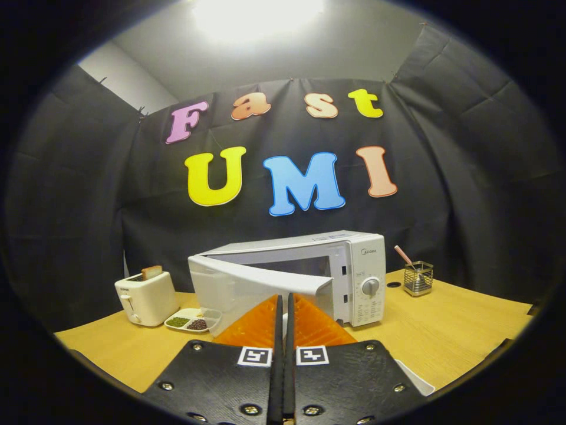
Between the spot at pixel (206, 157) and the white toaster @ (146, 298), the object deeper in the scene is the spot at pixel (206, 157).
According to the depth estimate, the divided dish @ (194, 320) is 447 millimetres from the camera.
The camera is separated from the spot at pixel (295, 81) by 954 millimetres.
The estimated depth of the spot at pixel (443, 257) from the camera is 669 millimetres.
